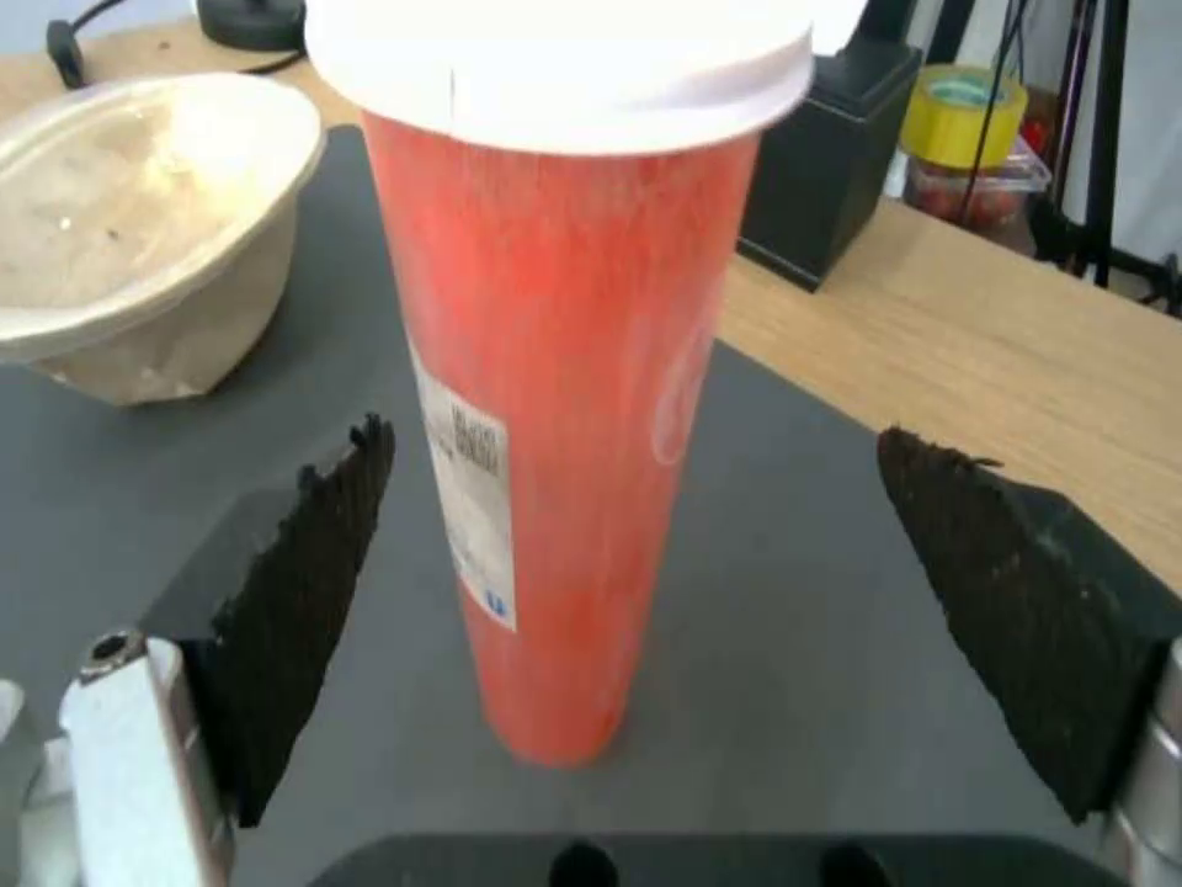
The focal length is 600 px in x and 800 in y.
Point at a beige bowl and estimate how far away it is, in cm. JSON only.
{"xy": [124, 234], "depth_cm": 32.0}
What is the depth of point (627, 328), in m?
0.102
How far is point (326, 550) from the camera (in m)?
0.099
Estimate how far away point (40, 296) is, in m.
0.277
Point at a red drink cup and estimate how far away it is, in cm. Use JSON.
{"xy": [568, 433], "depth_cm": 11.4}
